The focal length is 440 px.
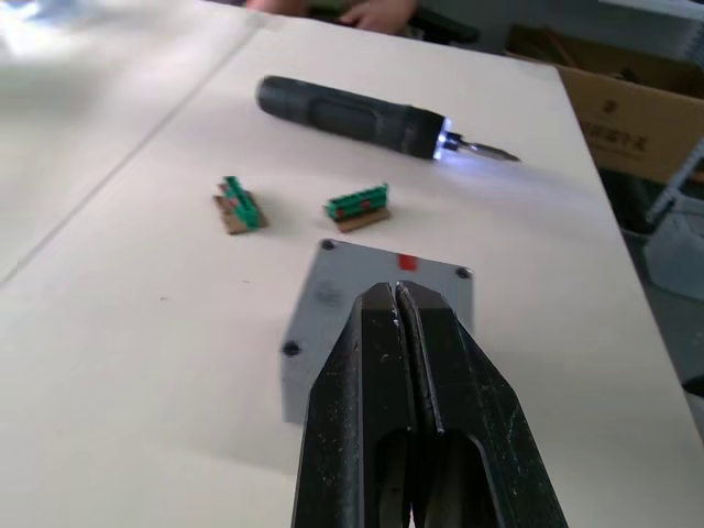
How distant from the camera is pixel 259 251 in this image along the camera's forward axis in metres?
0.285

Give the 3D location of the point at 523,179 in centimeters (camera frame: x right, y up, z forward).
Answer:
(14.9, 7.3, 37.9)

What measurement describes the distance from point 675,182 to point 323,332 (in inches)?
62.02

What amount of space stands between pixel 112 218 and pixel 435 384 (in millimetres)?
295

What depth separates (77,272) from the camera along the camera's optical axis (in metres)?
0.259

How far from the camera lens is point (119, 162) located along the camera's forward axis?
33.6 cm

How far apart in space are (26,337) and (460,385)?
0.821 ft

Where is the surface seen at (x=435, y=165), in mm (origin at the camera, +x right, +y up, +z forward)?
(71, 85, 379)

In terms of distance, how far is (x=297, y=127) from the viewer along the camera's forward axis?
0.398 meters

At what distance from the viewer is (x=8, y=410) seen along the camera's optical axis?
0.199 m

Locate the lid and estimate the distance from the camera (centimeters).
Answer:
[341,290], 19.8 centimeters

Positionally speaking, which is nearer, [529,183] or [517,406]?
[517,406]

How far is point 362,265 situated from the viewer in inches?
8.31

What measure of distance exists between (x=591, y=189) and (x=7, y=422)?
0.436 meters

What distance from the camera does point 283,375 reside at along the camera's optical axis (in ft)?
0.577

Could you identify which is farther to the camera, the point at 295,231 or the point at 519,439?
the point at 295,231

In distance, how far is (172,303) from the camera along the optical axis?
0.250 metres

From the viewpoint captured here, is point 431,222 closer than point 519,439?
No
